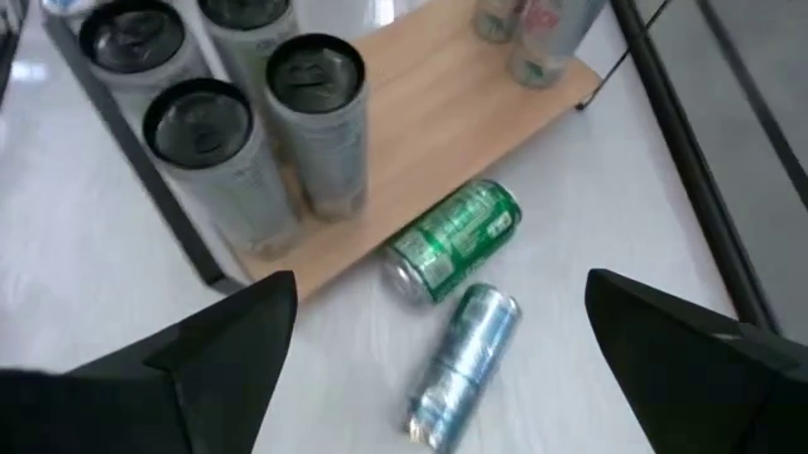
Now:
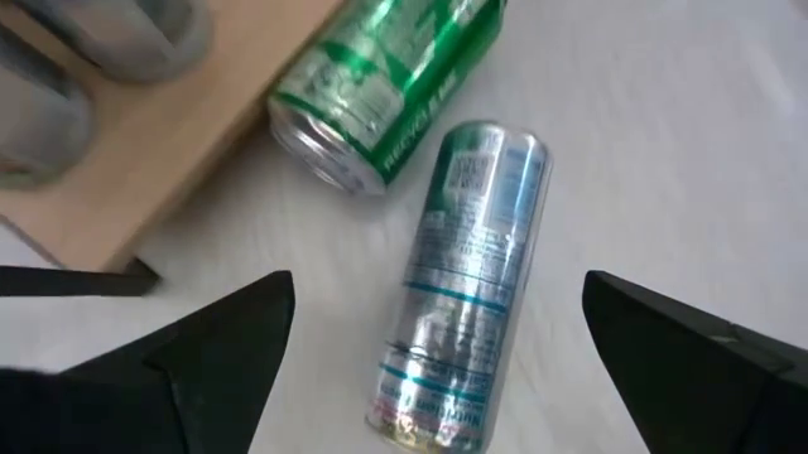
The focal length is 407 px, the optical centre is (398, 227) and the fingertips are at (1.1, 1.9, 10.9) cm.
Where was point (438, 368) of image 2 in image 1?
[439, 406]
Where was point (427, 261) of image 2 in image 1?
[445, 349]
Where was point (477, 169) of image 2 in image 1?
[481, 310]
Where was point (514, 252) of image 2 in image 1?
[490, 359]
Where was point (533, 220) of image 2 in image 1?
[504, 345]
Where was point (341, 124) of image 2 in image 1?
[423, 273]
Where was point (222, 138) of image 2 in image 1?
[359, 259]
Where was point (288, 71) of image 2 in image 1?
[399, 237]
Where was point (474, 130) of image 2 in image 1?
[485, 290]
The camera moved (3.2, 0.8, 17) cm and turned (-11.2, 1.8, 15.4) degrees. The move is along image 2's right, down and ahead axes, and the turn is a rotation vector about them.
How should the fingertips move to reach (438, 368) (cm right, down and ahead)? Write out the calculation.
Match in image 1: (439, 406)
Lens distortion: small
Without the rotation = (439, 406) rotated by (11.2, -1.8, -15.4) degrees = (457, 304)
Shift in y = 304 - 368 = -64 px
Pixels from centre = 304 - 227 = 77 px
Depth = (focal length * move down - pixels from centre * move ahead) / shift = (407 * 0.8 - 77 * 17) / (-64) = (325.6 - 1309) / (-64) = -983.4 / (-64) = 15.4 cm
Right of the camera = (x - centre x) * depth / focal length = (438 - 398) * 15.4 / 407 = 1.5 cm
Down from the camera = (y - centre y) * depth / focal length = (368 - 227) * 15.4 / 407 = 5.3 cm
Offset = (right, down, depth) - fingertips = (1.5, 5.3, 15.4) - (1.1, 1.9, 10.9) = (0.4, 3.4, 4.5) cm
If I closed now, would that point be between the fingertips? no
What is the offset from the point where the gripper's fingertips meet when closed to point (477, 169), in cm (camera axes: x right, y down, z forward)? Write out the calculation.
Match in image 1: (481, 310)
Lens distortion: small
Without the rotation = (481, 310) rotated by (11.2, -1.8, -15.4) degrees = (475, 207)
Shift in y = 207 - 169 = 38 px
Pixels from centre = 207 - 227 = -20 px
Depth = (focal length * move down - pixels from centre * move ahead) / shift = (407 * 0.8 - (-20) * 17) / 38 = (325.6 - (-340)) / 38 = 665.6 / 38 = 17.5 cm
Right of the camera = (x - centre x) * depth / focal length = (477 - 398) * 17.5 / 407 = 3.4 cm
Down from the camera = (y - centre y) * depth / focal length = (169 - 227) * 17.5 / 407 = -2.5 cm
Offset = (right, down, depth) - fingertips = (3.4, -2.5, 17.5) - (1.1, 1.9, 10.9) = (2.3, -4.4, 6.6) cm
If I closed now, would that point be between the fingertips? no
